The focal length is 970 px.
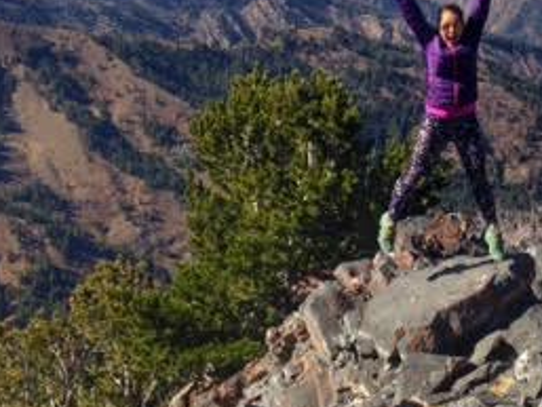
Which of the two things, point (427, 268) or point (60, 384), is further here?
point (60, 384)

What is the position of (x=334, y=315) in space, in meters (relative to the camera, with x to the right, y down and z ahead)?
(1.25, 2.17, 19.16)

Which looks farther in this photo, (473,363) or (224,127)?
(224,127)

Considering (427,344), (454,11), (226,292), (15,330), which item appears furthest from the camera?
(15,330)

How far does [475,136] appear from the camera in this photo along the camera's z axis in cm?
1458

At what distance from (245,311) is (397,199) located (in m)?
13.0

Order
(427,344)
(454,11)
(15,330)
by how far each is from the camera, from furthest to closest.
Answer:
(15,330) > (427,344) > (454,11)

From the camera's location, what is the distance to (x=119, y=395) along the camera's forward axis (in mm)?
28059

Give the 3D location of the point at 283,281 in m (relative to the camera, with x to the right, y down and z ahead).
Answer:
(0.39, 2.14, 27.37)

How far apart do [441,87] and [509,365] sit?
184 inches

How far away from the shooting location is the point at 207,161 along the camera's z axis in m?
31.1

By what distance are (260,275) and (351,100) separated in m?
6.18

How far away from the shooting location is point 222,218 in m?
30.4

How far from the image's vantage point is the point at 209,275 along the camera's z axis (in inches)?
1135

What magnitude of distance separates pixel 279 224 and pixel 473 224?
6.95 m

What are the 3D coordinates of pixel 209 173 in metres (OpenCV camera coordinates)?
(-1.91, -0.97, 32.12)

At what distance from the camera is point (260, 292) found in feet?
89.8

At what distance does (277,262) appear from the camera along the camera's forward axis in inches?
1064

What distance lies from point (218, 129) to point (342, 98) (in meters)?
4.09

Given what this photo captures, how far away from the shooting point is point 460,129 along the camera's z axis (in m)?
14.4

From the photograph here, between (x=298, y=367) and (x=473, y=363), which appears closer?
(x=473, y=363)

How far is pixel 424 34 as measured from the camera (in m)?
13.8

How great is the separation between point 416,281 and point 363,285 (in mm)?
1928
